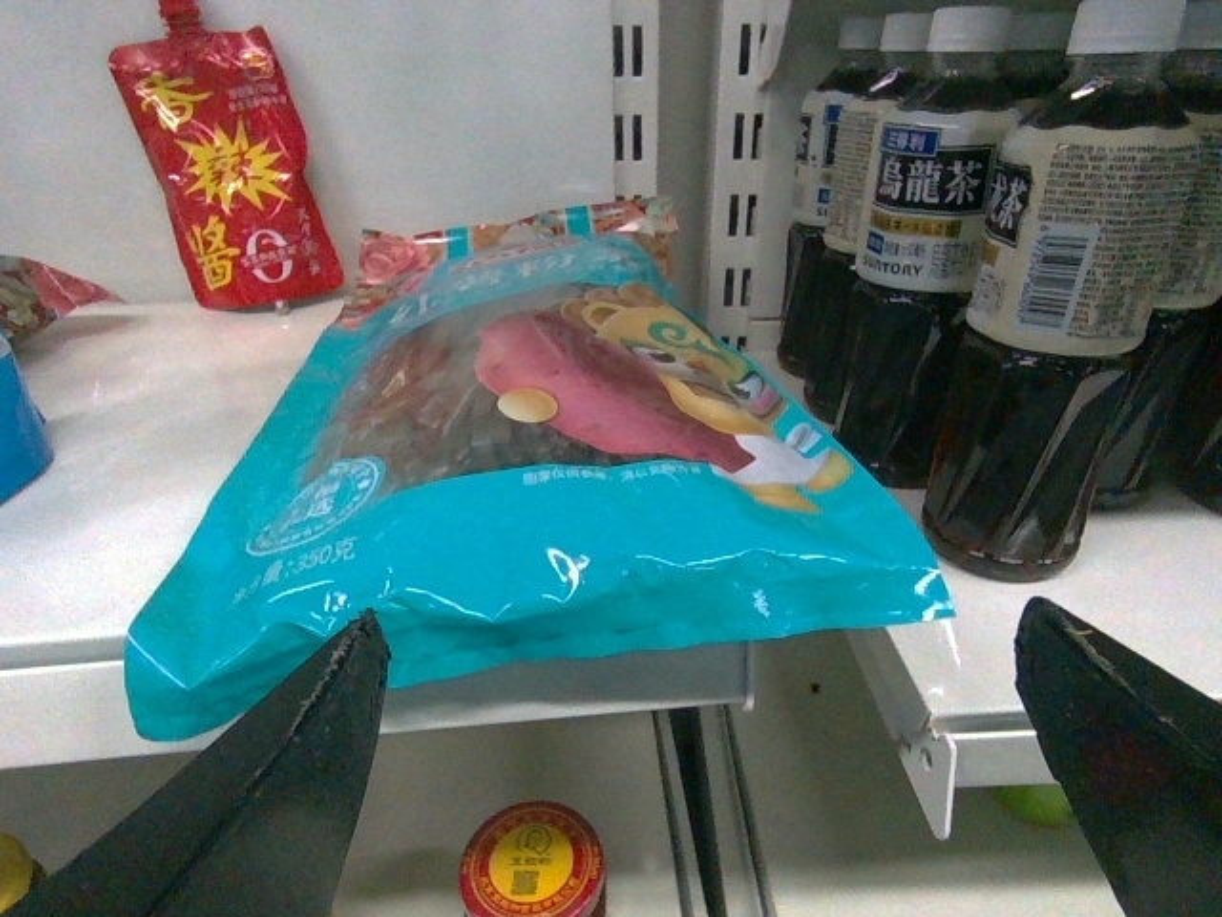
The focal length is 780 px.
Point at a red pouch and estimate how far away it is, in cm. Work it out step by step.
Location: (205, 94)
Opposite edges: (159, 178), (302, 124)
Span in pixels = sqrt((302 - 159)^2 + (178 - 124)^2) = 153 px
Physical span: about 8.9 cm
Depth = focal length * physical span / span in pixels = 780 * 8.9 / 153 = 45.4 cm
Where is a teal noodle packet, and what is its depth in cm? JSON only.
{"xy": [516, 459], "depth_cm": 22.4}
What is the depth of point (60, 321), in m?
0.467
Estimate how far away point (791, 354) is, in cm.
50.9
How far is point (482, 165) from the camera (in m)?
0.487
